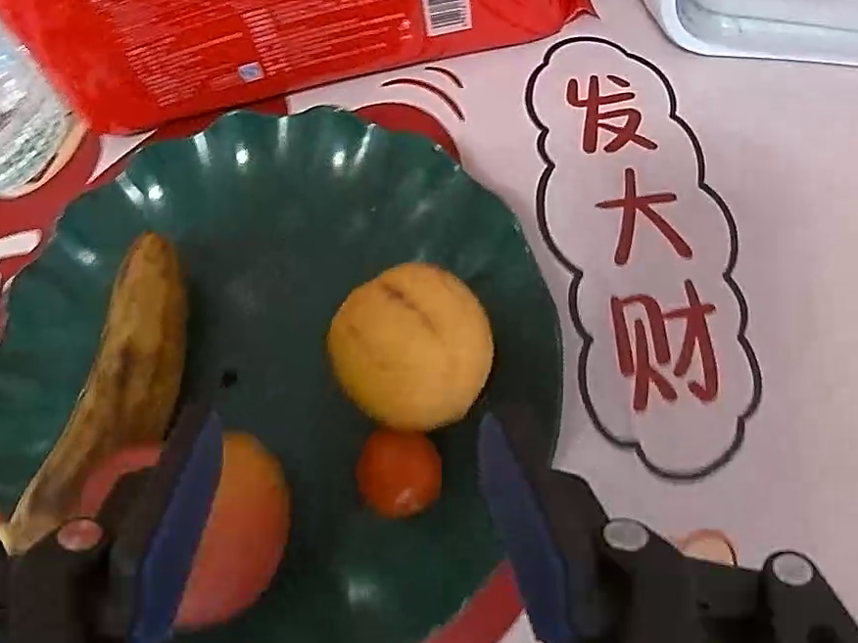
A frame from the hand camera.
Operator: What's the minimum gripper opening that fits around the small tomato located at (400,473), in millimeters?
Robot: 27
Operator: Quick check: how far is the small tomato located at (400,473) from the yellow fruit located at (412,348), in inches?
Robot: 1.6
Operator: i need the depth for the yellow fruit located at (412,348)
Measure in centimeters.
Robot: 17.2
